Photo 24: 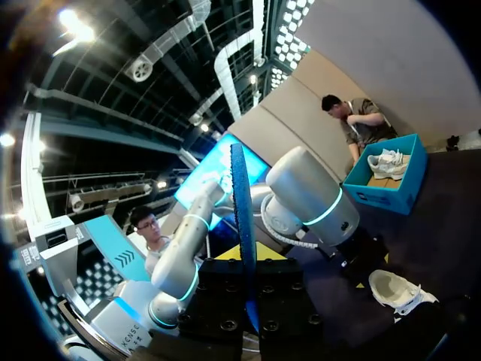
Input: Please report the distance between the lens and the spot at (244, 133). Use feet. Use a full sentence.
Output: In camera coordinates, the spot at (244, 133) has a depth of 6.4 feet.
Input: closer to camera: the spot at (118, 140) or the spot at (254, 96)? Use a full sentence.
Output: Of the spot at (118, 140) and the spot at (254, 96), the one in front from the camera's view is the spot at (118, 140).
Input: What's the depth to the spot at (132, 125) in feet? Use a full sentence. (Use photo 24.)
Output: The distance between the lens and the spot at (132, 125) is 12.6 feet.
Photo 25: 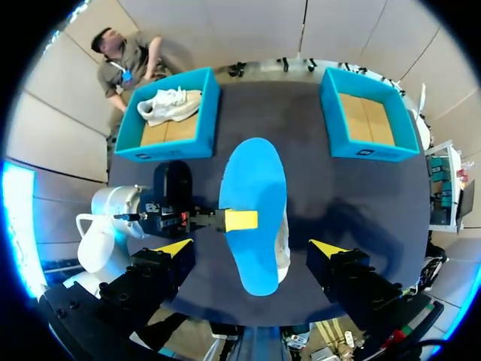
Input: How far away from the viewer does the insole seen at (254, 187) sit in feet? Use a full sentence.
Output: The camera's distance to the insole seen at (254, 187) comes out to 0.7 feet.
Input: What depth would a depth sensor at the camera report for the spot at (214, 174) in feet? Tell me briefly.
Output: The depth of the spot at (214, 174) is 1.7 feet.
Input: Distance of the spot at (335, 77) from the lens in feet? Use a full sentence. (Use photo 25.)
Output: From where the picture was taken, the spot at (335, 77) is about 1.4 feet away.
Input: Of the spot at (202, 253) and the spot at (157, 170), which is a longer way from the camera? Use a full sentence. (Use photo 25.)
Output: Comparing the spot at (202, 253) with the spot at (157, 170), the object at greater depth is the spot at (202, 253).
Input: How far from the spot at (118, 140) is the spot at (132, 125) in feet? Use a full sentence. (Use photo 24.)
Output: The spot at (132, 125) and the spot at (118, 140) are 2.6 feet apart.
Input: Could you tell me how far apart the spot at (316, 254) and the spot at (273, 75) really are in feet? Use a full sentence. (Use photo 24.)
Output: The Euclidean distance from the spot at (316, 254) to the spot at (273, 75) measures 22.8 feet.
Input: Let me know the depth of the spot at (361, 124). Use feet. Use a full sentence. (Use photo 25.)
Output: The camera is separated from the spot at (361, 124) by 1.6 feet.
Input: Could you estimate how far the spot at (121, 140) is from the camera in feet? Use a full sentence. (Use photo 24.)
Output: The estimated depth of the spot at (121, 140) from the camera is 11.3 feet.
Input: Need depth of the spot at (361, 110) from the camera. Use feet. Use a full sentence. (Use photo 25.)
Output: The spot at (361, 110) appears at a camera distance of 1.6 feet.
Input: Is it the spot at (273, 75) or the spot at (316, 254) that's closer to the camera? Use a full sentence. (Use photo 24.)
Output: Checking the spot at (273, 75) against the spot at (316, 254), the one with less depth is the spot at (316, 254).
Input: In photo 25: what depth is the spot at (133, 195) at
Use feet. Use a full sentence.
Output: The distance from the camera to the spot at (133, 195) is 0.7 feet.
